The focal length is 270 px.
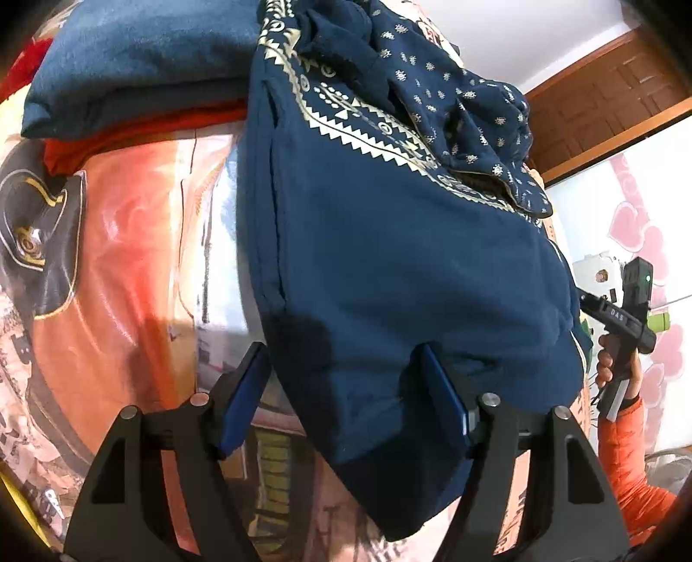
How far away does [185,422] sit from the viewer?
2.28 inches

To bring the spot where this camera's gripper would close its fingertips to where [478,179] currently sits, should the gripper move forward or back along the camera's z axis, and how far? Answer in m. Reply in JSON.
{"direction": "forward", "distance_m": 0.071}

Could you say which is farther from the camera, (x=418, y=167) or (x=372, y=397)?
(x=418, y=167)

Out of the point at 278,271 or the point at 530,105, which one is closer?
the point at 278,271

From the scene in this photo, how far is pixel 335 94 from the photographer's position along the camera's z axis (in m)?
0.149

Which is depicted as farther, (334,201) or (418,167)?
(418,167)

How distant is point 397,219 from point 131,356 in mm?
151

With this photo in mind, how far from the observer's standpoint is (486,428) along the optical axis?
61mm

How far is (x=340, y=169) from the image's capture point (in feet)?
0.417

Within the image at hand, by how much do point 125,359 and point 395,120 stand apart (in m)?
0.237

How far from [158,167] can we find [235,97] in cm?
7.7

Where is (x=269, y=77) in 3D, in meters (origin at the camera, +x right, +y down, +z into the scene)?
(-0.039, -0.103, 0.103)

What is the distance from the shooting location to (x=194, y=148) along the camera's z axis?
0.148 metres

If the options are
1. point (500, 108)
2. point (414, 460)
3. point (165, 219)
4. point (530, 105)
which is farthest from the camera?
point (530, 105)

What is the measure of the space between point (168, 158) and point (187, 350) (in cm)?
12.4

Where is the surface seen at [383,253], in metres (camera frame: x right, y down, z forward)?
(0.017, -0.011, 0.116)

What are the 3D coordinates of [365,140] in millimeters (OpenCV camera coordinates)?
(12, -82, 143)

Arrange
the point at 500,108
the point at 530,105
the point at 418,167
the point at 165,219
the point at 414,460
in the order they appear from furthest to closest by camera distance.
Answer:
the point at 530,105 → the point at 500,108 → the point at 418,167 → the point at 165,219 → the point at 414,460

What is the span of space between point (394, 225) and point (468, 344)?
6.7 centimetres

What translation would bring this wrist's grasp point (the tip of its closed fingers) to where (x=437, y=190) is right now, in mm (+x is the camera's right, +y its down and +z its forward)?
(53, -86, 11)

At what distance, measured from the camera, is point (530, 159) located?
1500mm

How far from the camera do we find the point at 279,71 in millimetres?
106

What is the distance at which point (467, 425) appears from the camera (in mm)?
63

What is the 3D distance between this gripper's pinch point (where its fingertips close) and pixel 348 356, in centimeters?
3.1

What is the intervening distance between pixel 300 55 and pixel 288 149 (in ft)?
0.272

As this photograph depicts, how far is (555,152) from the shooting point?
1.293 m

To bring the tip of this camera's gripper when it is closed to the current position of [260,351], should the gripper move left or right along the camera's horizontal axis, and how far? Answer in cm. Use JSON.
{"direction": "left", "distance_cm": 3.3}
